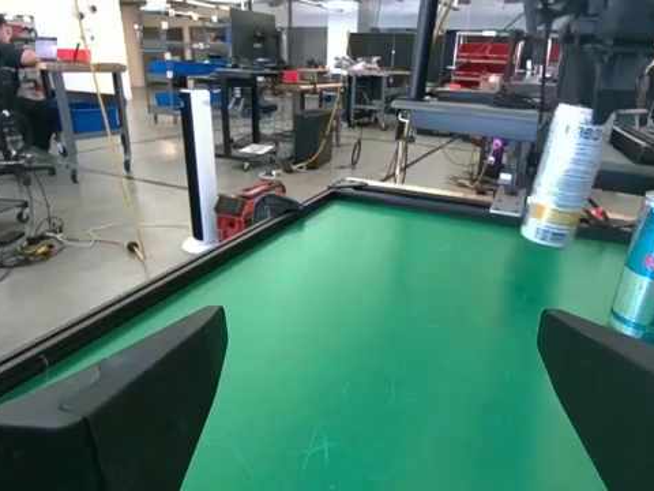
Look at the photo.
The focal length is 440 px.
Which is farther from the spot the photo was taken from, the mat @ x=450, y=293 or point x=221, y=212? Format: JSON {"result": "point x=221, y=212"}
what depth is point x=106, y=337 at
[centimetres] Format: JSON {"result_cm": 39.6}
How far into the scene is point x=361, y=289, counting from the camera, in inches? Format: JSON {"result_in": 19.4}
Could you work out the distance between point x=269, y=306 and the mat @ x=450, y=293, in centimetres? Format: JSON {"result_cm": 20.1}
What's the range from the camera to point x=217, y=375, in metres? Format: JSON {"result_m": 0.102}
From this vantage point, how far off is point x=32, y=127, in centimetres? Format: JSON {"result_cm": 325.9}
